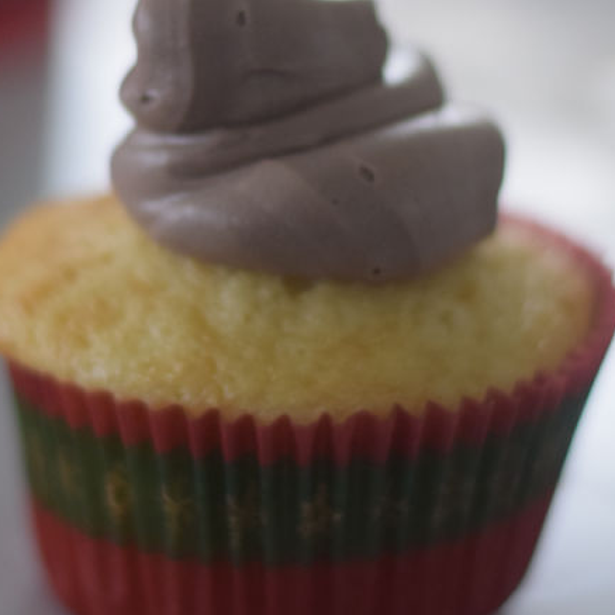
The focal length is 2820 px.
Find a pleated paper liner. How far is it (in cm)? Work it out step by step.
Location: (297, 515)
Endpoints: (40, 546), (556, 480)
Apparent size = √((556 - 40)² + (546 - 480)²) = 520 px
Physical size ≈ 5.3 cm
Depth = focal length × physical size / apparent size = 2820 × 5.3 / 520 = 28.7 cm
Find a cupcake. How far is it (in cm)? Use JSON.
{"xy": [289, 334], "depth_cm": 28.2}
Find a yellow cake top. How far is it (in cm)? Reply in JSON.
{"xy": [270, 321], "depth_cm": 28.2}
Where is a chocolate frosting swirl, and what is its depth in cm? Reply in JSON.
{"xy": [293, 114], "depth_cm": 28.8}
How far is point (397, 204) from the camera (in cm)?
28.1
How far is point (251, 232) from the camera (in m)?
0.280
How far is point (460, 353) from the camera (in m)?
0.283
